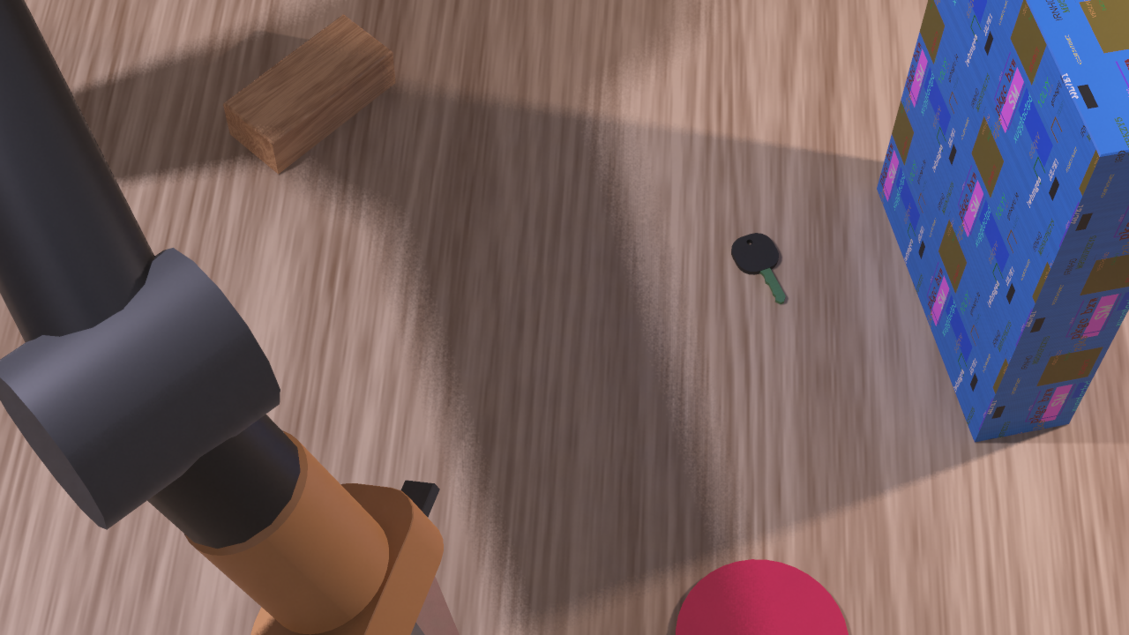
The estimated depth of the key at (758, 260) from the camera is 114 cm.
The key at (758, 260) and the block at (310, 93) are 31 cm apart.
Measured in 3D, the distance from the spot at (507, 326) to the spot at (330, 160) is 17 cm.
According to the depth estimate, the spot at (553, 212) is 116 cm from the camera.
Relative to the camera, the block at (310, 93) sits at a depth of 117 cm.
